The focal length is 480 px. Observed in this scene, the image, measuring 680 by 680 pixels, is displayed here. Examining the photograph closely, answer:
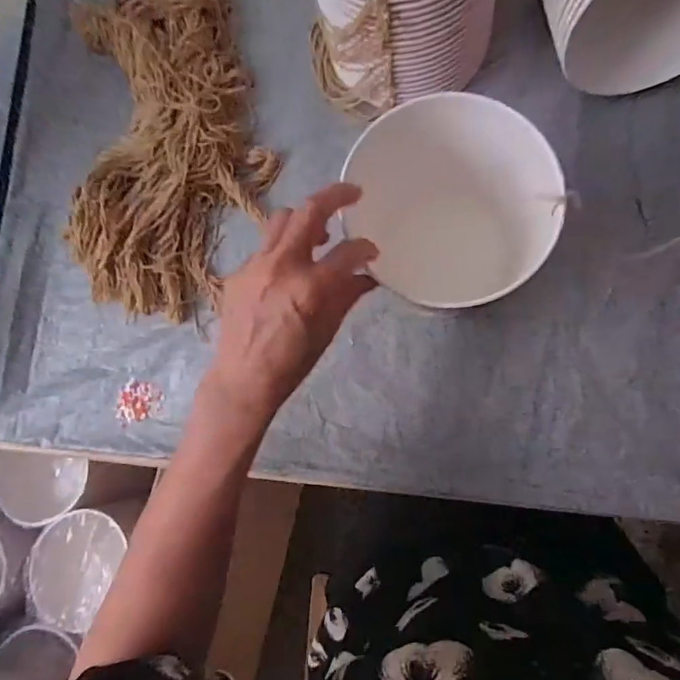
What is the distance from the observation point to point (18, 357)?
1.797 feet

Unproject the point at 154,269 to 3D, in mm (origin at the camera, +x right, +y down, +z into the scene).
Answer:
(-197, -75, 525)

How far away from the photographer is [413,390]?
0.478 meters

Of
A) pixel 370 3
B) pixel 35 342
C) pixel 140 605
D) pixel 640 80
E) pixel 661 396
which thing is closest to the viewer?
pixel 140 605

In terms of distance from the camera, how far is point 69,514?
730 mm

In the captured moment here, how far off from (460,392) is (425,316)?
83 mm

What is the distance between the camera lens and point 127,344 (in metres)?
0.538

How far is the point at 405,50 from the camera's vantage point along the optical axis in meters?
0.436

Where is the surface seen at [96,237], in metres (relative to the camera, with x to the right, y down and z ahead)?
(-0.258, -0.109, 0.526)

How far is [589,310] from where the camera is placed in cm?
45.9

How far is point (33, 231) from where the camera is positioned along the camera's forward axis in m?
0.584

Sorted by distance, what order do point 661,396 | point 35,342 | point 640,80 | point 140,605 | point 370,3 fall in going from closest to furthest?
point 140,605
point 370,3
point 661,396
point 640,80
point 35,342

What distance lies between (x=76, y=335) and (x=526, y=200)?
489 mm

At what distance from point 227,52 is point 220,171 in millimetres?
143

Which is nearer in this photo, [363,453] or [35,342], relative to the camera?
[363,453]

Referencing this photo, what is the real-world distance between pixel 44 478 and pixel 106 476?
0.110 meters

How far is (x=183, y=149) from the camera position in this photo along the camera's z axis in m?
0.518

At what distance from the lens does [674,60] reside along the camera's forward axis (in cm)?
45.8

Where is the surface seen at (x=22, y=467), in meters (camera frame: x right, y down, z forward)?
(-0.494, 0.200, 0.763)

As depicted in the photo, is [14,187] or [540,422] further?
[14,187]

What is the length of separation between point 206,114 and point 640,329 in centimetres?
48.8

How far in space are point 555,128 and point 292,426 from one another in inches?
15.60

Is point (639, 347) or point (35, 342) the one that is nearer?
point (639, 347)
